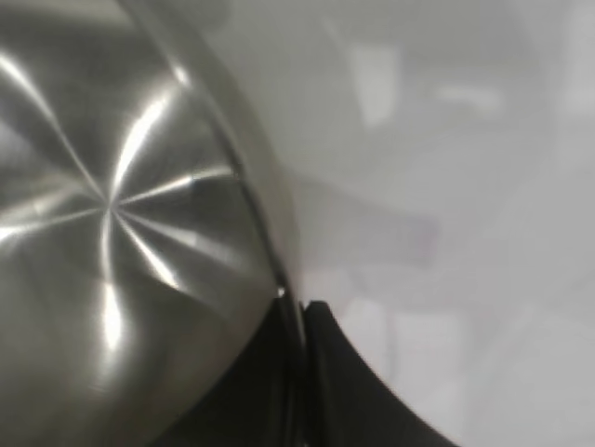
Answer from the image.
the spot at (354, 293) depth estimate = 0.238 m
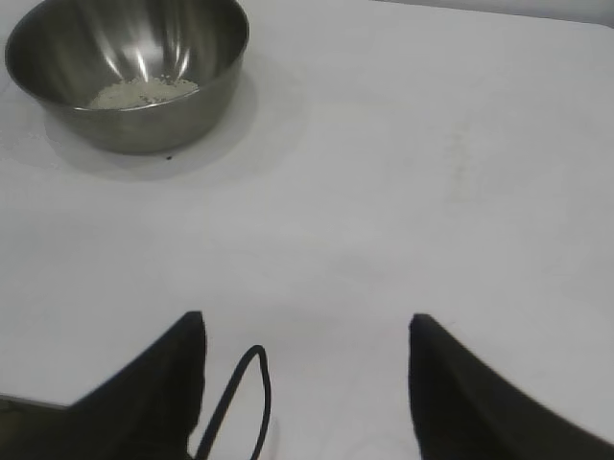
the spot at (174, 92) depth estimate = 0.532 m
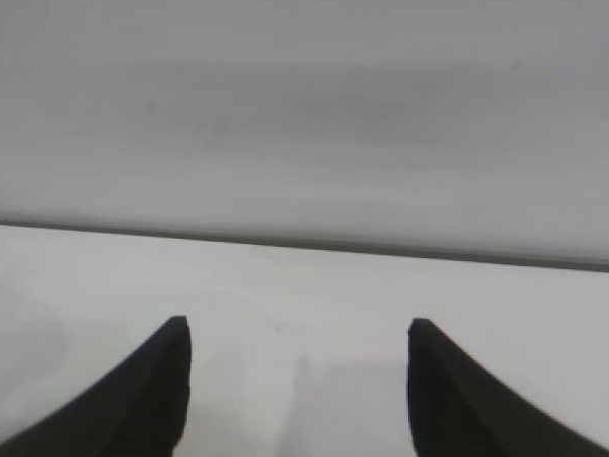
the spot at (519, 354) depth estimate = 0.301 m
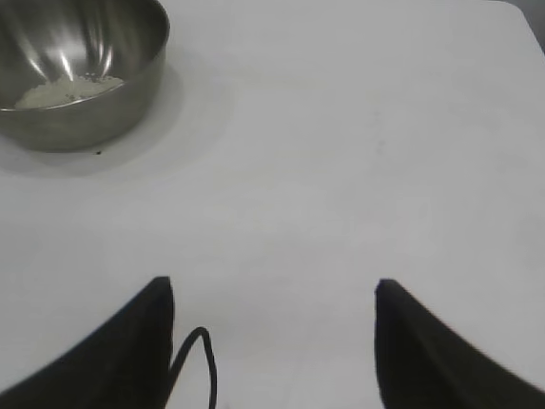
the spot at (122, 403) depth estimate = 0.087 m
